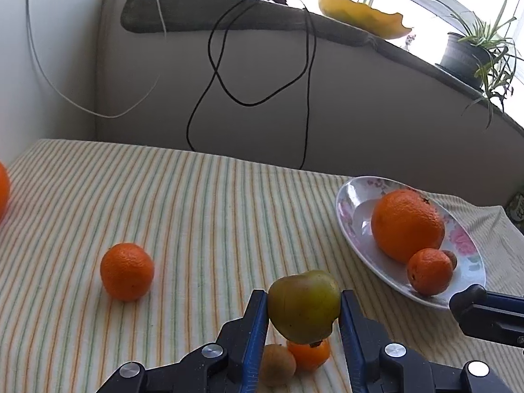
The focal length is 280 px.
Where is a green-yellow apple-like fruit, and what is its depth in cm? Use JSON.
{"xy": [304, 310], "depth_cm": 10.6}
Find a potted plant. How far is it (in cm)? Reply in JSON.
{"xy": [477, 51], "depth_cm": 43.6}
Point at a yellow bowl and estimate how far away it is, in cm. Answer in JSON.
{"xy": [364, 15], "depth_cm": 39.4}
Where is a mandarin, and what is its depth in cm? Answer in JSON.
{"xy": [127, 271], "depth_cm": 14.2}
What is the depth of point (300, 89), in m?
0.453
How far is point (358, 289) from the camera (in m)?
0.227
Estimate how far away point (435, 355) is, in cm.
19.2
